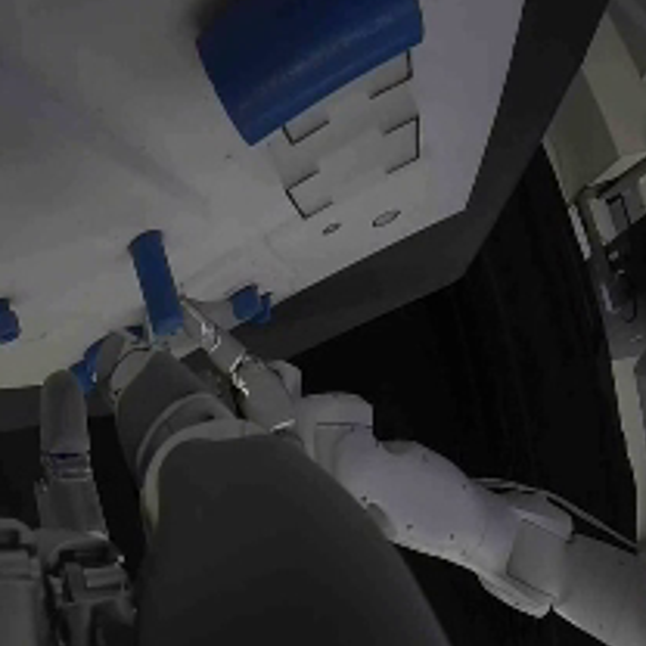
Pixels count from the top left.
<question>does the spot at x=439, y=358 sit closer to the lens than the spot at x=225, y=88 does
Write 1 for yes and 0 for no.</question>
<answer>0</answer>
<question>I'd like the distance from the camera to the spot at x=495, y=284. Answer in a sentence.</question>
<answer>From the lens, the spot at x=495, y=284 is about 147.0 centimetres away.</answer>
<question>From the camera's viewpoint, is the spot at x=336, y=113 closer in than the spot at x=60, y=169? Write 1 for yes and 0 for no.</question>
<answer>0</answer>
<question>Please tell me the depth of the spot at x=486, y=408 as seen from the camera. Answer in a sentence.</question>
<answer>The photo places the spot at x=486, y=408 at a depth of 149.8 centimetres.</answer>
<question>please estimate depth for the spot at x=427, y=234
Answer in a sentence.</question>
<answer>From where the picture was taken, the spot at x=427, y=234 is about 45.4 centimetres away.</answer>
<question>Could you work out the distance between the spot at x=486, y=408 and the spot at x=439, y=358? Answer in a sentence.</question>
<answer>Going straight from the spot at x=486, y=408 to the spot at x=439, y=358 covers 21.5 centimetres.</answer>
